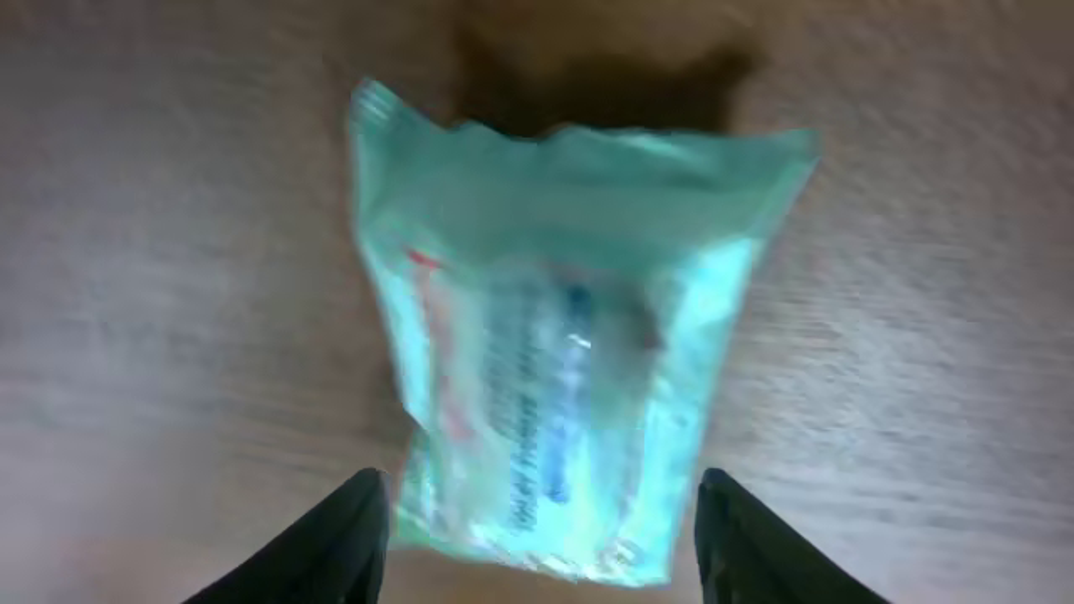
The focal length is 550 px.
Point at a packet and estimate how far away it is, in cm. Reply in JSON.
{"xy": [563, 369], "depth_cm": 9.4}
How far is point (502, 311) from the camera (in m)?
0.09
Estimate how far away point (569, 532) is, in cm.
11.0
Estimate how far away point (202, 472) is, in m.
0.19
